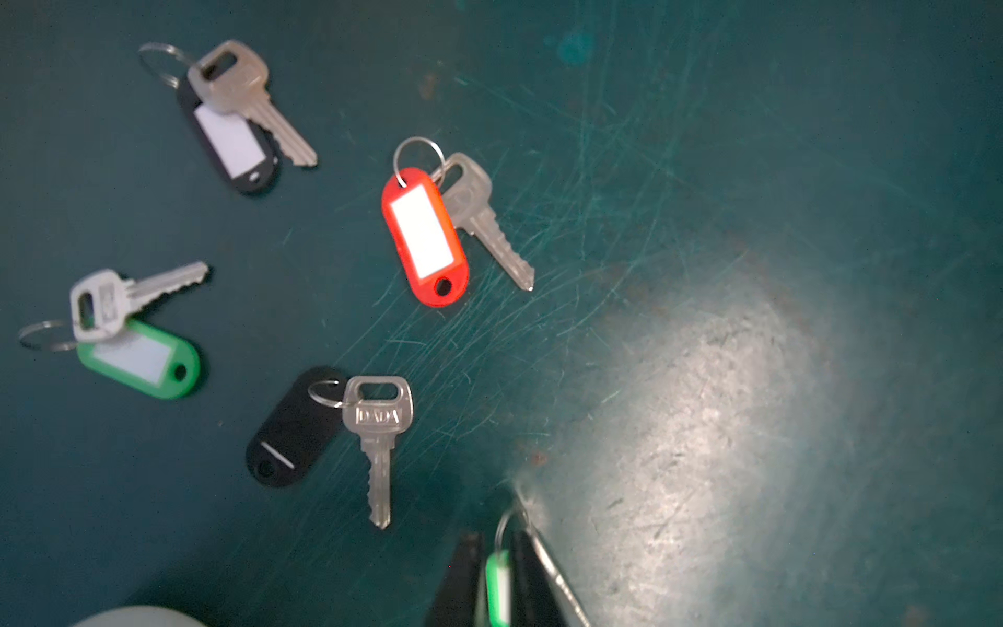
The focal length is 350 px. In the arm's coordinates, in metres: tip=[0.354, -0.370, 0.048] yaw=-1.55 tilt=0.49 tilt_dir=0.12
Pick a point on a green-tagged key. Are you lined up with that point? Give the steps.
Green-tagged key: pixel (144, 358)
Spot straight below the gripper: (500, 483)
Error right in the image ≈ -0.130 m
Error up in the image ≈ 0.043 m
Image right, in the arm's axes = (cos(yaw), sin(yaw)) = (cos(-1.55), sin(-1.55)) = (0.021, -1.000)
Image up, in the arm's axes = (-sin(yaw), cos(yaw)) = (1.000, 0.021)
Move = error right × image right + error up × image up = -0.130 × (0.021, -1.000) + 0.043 × (1.000, 0.021) = (0.040, 0.131) m
New position = tip + move = (0.354, -0.370) + (0.040, 0.131) = (0.394, -0.239) m
Length of the move = √(0.040² + 0.131²) = 0.137 m
Lined up (within 0.02 m)? 0.137 ≥ 0.02, so no
